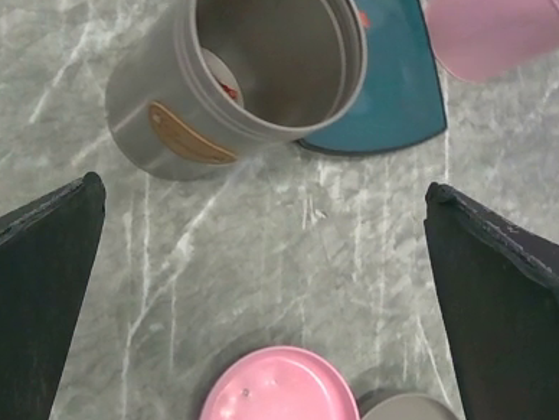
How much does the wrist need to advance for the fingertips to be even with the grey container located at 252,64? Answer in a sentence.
Along where the gripper points, the separation between its tips and the grey container located at 252,64 is 21.6cm.
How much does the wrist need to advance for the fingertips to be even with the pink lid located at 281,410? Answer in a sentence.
Along where the gripper points, the separation between its tips and the pink lid located at 281,410 is 1.5cm.
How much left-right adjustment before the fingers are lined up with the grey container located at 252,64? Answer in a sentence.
The horizontal offset in the image from the tool tip to the grey container located at 252,64 is 2.0cm to the left.
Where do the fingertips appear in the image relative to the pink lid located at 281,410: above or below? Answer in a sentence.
In the image, the fingertips are above the pink lid located at 281,410.
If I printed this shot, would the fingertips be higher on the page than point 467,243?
Yes.
